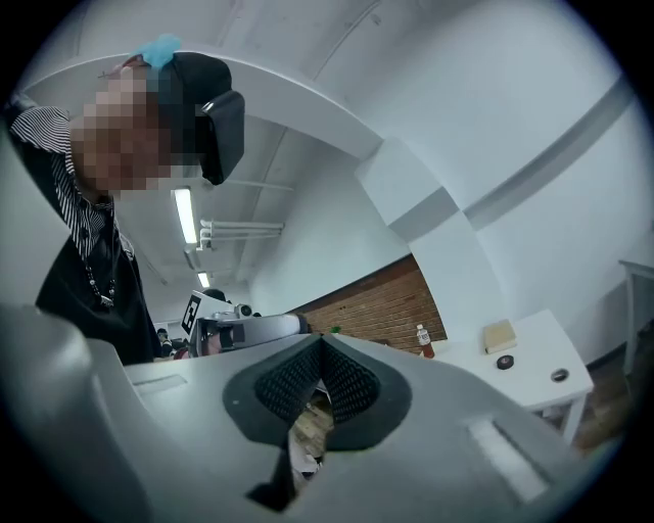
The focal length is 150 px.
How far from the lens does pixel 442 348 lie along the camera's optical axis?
683 mm

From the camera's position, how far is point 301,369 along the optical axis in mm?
79

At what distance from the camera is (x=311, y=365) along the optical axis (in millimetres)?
88

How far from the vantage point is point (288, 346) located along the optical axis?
0.264 ft

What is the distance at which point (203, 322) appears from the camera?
152 millimetres

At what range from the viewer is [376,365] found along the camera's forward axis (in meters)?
0.064

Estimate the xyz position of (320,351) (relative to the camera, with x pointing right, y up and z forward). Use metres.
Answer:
(-0.005, -0.062, 0.095)

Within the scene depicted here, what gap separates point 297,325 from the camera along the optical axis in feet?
0.495

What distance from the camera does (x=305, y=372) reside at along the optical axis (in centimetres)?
8.2

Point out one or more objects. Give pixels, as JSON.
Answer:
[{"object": "brick wall", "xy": [384, 306]}, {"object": "tan block", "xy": [500, 334]}, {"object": "white table", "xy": [541, 349]}, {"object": "bottle", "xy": [423, 339]}]
